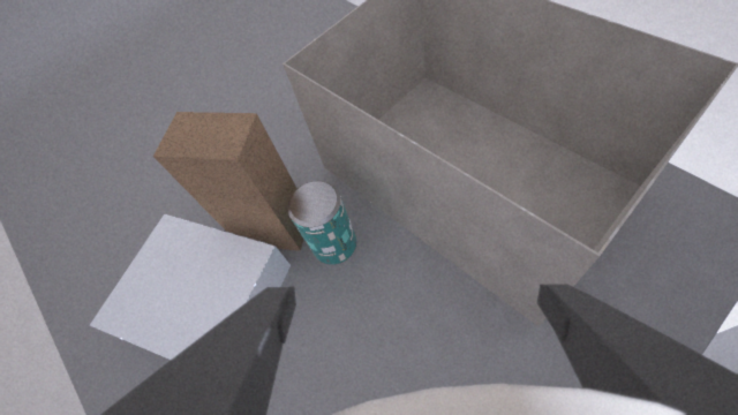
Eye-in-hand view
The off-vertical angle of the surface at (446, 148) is 90°.
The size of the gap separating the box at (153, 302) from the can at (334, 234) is 3.7 centimetres.
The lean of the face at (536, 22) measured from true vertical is 0°.
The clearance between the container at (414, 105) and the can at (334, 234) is 5.3 centimetres.
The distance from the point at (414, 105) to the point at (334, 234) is 31.9 centimetres.
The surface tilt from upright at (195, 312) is 90°.
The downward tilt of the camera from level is 58°.
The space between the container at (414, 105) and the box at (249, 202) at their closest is 7.4 centimetres.
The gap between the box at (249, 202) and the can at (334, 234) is 1.6 centimetres.
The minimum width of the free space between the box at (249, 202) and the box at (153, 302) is 0.7 centimetres.
